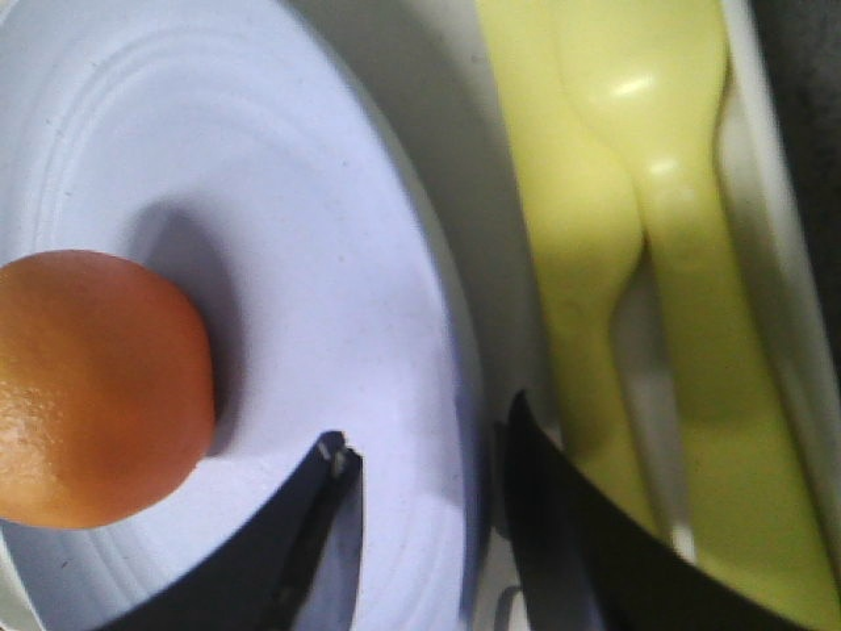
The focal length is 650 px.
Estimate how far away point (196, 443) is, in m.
0.170
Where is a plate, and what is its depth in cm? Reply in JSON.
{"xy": [191, 138], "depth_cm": 17.8}
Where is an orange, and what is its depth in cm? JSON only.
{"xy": [107, 380], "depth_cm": 14.7}
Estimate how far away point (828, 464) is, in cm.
9.8
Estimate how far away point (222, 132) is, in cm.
17.0
